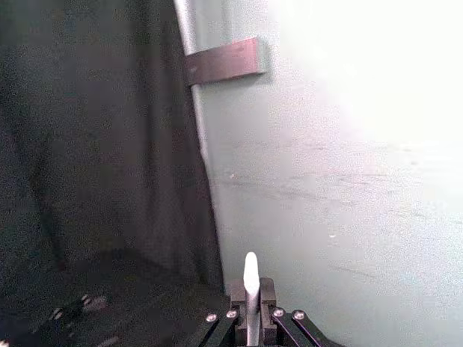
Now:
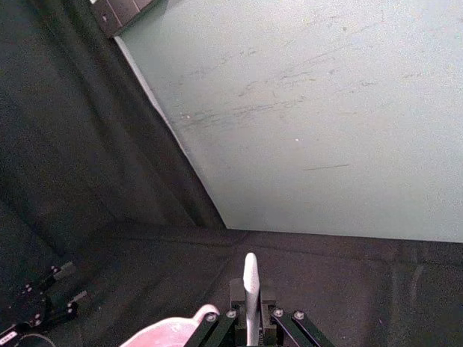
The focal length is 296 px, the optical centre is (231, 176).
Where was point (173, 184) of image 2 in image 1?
[191, 230]
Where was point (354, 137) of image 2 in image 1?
[387, 255]
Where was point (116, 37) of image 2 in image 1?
[194, 87]
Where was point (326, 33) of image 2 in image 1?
[395, 160]
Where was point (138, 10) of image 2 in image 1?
[228, 76]
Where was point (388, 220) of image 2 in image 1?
[394, 342]
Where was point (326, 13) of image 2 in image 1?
[401, 145]
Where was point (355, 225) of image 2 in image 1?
[358, 335]
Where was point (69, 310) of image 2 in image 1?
out of view
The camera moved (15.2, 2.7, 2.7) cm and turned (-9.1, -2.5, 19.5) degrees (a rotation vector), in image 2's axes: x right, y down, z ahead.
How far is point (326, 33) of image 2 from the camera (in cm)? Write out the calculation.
In image 1: (395, 160)
Lens distortion: small
With the camera's turn undone = (395, 160) rotated by (9.1, 2.5, -19.5) degrees = (395, 52)
Parallax in x = 395 − 326 = 69 px
Pixels from centre = 395 − 231 = 164 px
Depth = (focal length × move right − pixels from centre × move ahead) / parallax = (296 × 15.2 − 164 × 2.7) / 69 = (4499.2 − 442.8) / 69 = 4056.4 / 69 = 58.8 cm
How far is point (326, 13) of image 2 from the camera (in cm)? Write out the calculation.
In image 1: (401, 145)
Lens distortion: small
With the camera's turn undone = (401, 145) rotated by (9.1, 2.5, -19.5) degrees = (397, 33)
Parallax in x = 397 − 326 = 71 px
Pixels from centre = 397 − 231 = 166 px
Depth = (focal length × move right − pixels from centre × move ahead) / parallax = (296 × 15.2 − 166 × 2.7) / 71 = (4499.2 − 448.2) / 71 = 4051 / 71 = 57.1 cm
